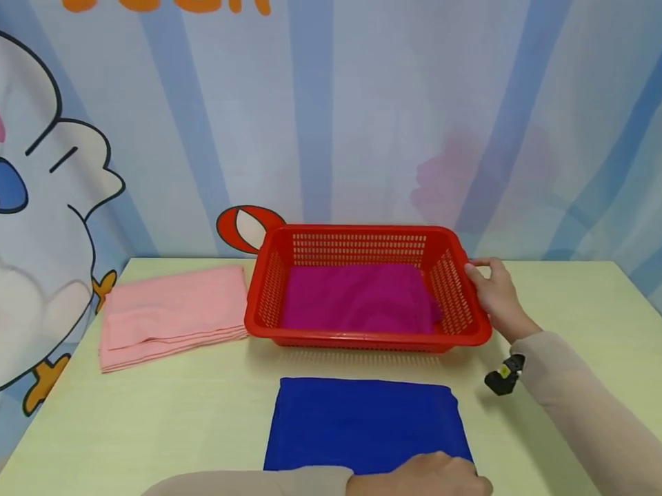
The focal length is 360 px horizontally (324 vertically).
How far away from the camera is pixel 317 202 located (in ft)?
2.12

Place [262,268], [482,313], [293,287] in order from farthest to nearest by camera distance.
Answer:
[293,287]
[262,268]
[482,313]

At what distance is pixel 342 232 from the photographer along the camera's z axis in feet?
2.25

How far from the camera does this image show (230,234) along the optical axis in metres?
0.70

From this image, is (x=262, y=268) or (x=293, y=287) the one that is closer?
(x=262, y=268)

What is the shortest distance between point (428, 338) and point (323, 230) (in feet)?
0.95

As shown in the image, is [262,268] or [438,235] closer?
[262,268]

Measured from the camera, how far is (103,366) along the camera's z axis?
0.54m

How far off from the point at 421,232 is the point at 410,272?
0.09 meters

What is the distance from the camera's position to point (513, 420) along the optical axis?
506 mm

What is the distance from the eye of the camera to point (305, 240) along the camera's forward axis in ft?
2.29

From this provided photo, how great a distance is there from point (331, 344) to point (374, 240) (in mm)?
272

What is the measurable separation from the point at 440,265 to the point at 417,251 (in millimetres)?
70

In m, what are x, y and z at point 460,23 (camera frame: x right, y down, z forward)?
(0.153, -0.295, 0.437)

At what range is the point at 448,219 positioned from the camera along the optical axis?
684 millimetres

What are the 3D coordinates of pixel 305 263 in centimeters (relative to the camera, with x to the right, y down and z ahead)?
(-5.1, 3.4, 69.6)

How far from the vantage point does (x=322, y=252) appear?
2.317 feet

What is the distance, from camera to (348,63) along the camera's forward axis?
471mm

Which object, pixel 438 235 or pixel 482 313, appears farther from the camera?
pixel 438 235

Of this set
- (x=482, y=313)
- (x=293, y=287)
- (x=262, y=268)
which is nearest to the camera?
(x=482, y=313)

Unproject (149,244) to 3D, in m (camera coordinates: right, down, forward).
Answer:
(-0.380, -0.009, 0.719)

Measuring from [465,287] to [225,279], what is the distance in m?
0.43

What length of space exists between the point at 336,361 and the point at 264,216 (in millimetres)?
314
